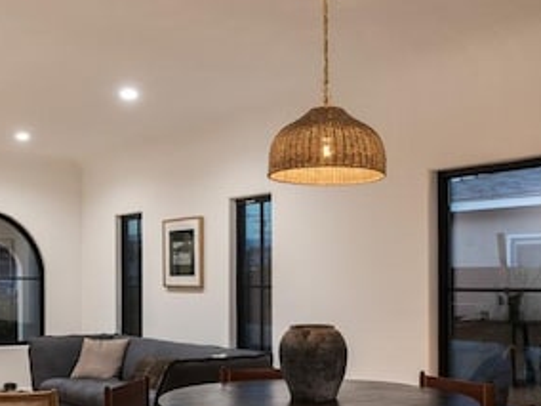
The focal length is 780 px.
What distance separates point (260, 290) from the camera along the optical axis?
6199 millimetres

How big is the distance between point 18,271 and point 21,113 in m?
2.51

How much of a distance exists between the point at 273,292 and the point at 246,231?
2.33 feet

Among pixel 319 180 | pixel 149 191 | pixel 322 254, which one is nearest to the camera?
pixel 319 180

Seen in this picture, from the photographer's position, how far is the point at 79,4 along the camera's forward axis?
3.78 m

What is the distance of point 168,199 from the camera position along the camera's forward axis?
7004mm

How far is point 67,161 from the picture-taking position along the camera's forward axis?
331 inches

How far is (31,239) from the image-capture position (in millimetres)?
8108

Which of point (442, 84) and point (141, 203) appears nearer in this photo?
point (442, 84)

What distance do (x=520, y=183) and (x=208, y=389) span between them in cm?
210

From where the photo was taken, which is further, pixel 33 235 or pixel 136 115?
pixel 33 235

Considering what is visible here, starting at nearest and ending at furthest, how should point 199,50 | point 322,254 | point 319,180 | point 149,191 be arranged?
point 319,180
point 199,50
point 322,254
point 149,191

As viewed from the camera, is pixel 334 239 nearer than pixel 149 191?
Yes

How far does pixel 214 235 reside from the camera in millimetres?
6459

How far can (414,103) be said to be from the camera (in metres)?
4.88

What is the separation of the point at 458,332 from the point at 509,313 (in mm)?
355

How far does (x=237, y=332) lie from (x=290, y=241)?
1.09 meters

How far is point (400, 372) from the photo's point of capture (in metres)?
4.79

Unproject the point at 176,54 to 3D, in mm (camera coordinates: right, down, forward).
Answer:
(-553, -854, 4626)

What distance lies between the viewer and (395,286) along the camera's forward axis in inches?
191

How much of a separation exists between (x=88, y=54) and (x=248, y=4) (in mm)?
1209

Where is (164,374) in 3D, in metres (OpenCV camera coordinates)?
(-0.68, 1.11, 4.95)

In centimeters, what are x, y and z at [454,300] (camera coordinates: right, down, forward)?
(108, 58, 469)
